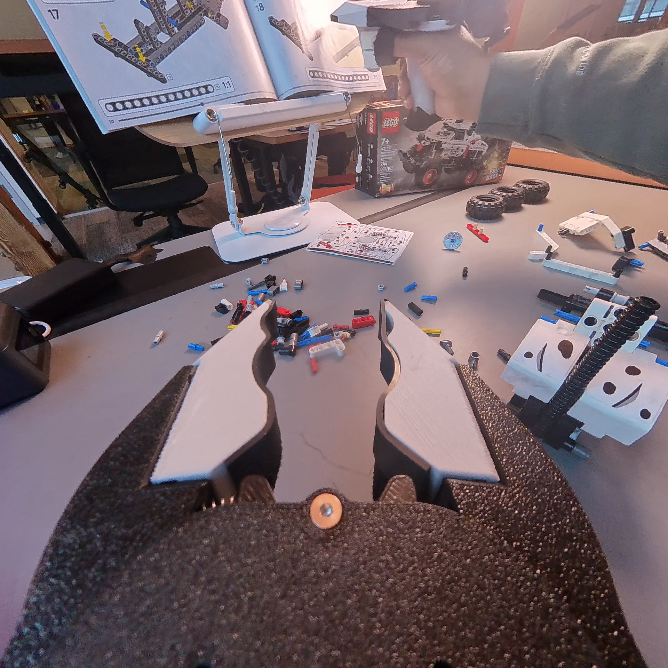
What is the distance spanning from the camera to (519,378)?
0.149m

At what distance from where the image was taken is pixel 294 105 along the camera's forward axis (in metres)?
0.333

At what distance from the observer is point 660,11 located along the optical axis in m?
2.934

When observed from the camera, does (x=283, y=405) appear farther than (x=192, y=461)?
Yes

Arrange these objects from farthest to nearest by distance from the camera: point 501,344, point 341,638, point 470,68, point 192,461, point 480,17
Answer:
1. point 470,68
2. point 480,17
3. point 501,344
4. point 192,461
5. point 341,638

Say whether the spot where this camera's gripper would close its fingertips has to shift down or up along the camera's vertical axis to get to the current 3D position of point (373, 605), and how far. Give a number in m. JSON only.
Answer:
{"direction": "down", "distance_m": 0.054}

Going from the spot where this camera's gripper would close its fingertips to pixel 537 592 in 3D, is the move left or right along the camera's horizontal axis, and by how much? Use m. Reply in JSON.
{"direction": "right", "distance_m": 0.031}

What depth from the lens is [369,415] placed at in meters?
0.208

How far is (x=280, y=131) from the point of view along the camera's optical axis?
159.6cm

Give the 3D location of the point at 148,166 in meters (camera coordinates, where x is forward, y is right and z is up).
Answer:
(1.773, -1.172, 1.062)

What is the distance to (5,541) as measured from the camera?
0.536 ft

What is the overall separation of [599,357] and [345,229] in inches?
15.06

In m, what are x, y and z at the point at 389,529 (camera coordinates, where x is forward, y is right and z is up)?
(0.050, 0.010, -0.035)

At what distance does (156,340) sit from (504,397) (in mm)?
317

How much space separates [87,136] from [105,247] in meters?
0.880

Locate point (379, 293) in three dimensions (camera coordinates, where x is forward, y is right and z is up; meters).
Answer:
(0.321, 0.052, 0.046)

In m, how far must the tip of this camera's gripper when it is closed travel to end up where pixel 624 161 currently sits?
0.337

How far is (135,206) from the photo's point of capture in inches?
59.84

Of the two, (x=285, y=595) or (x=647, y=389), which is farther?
(x=647, y=389)

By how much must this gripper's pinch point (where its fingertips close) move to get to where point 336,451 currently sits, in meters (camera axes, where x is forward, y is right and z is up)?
(0.038, 0.002, -0.094)

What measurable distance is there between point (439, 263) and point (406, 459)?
337mm

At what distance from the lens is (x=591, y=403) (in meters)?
0.130

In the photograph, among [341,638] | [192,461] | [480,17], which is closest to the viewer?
[341,638]

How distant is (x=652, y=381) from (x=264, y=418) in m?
0.167

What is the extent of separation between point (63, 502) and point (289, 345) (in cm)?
18.1

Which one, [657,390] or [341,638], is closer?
[341,638]

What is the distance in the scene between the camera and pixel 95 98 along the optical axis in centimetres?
25.5
